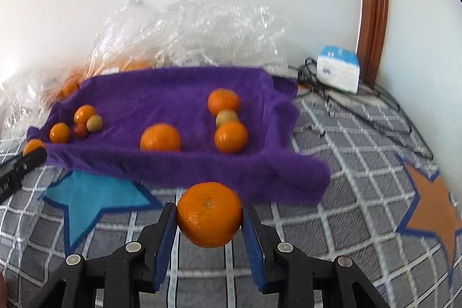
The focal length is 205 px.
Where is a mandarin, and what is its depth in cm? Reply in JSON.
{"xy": [209, 214], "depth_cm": 10.3}
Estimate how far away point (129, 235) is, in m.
0.16
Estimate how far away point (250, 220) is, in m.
0.10
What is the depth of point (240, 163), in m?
0.16
